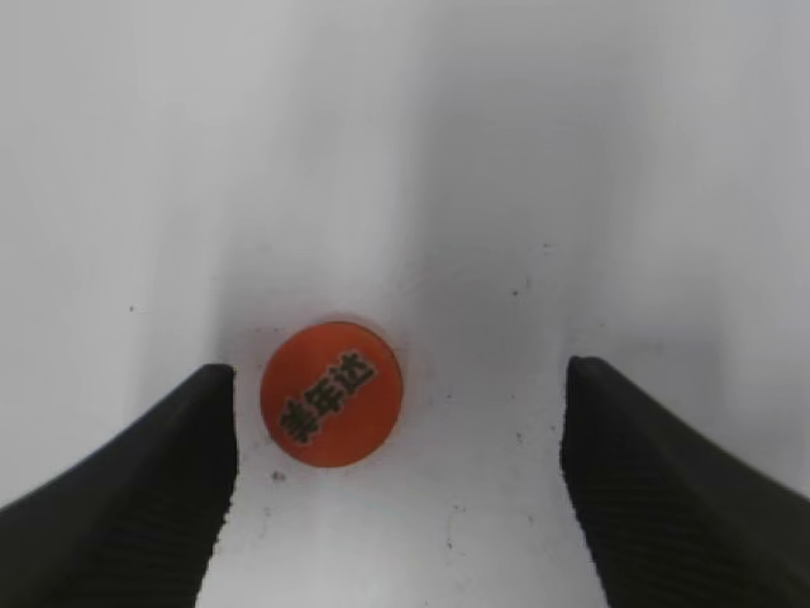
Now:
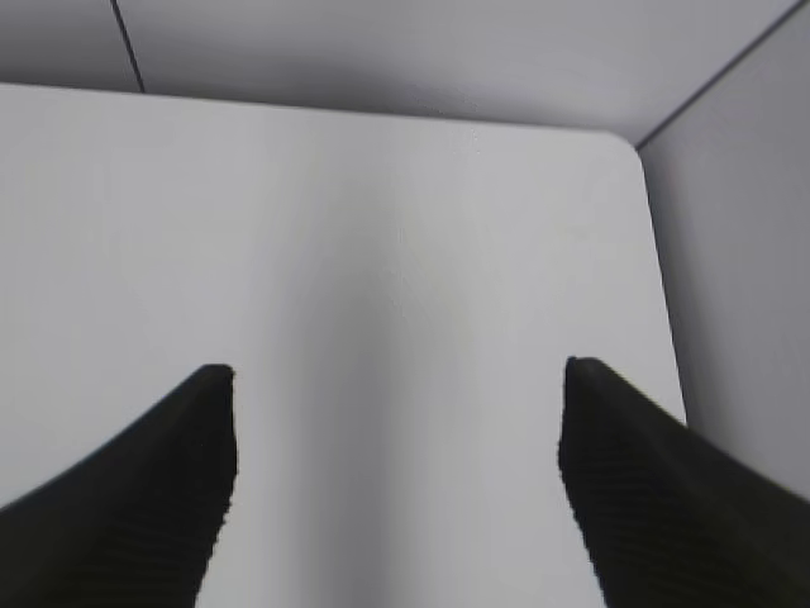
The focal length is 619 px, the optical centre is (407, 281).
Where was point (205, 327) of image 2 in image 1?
out of view
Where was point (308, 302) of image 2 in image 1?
out of view
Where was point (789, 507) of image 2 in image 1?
on the gripper
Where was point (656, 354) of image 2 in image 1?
out of view
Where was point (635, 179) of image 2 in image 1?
out of view
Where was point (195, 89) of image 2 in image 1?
out of view
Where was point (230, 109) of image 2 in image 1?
out of view
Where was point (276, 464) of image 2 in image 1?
[657, 139]
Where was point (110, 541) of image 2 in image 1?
on the gripper
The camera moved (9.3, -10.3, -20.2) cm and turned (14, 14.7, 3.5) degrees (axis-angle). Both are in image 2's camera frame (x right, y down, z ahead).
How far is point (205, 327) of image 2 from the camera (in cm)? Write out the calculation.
Match in image 1: out of view, so can't triangulate
Estimated depth ≈ 36.7 cm
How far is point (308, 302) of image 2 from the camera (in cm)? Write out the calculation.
Match in image 1: out of view, so can't triangulate
Estimated depth ≈ 38.3 cm
